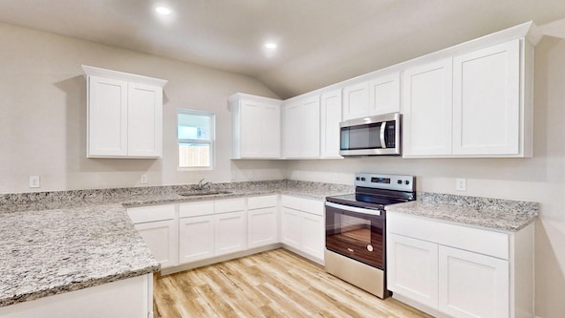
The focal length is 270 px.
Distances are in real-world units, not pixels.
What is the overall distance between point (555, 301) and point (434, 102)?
5.94ft

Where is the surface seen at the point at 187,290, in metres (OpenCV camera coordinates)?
(-0.98, 1.36, 2.74)

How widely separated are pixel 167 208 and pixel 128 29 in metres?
1.98

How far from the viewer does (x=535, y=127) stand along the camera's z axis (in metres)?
2.21

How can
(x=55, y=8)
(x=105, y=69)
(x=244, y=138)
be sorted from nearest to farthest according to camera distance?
(x=55, y=8)
(x=105, y=69)
(x=244, y=138)

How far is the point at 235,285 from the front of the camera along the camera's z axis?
287 cm

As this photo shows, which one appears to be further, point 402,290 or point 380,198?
point 380,198

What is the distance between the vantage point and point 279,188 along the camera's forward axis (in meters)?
4.34

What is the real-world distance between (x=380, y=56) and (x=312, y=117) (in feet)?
3.79

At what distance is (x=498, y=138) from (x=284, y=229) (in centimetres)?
267

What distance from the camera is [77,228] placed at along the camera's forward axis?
1665mm

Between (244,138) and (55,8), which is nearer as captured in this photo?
(55,8)

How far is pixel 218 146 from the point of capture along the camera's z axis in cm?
404

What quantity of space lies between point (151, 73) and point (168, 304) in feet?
9.00

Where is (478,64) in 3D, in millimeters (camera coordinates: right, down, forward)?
(1573, -760, 2218)

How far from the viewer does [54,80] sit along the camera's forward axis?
2.86 metres

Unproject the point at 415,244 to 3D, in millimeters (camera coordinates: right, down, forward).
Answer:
(1134, 737, 2330)

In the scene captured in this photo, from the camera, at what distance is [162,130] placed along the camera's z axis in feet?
11.6

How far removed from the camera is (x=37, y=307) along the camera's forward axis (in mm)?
932

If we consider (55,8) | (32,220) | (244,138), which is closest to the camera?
(32,220)

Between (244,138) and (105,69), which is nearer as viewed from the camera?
(105,69)

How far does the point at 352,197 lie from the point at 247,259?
1.66 m

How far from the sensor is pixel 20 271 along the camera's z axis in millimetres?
1029
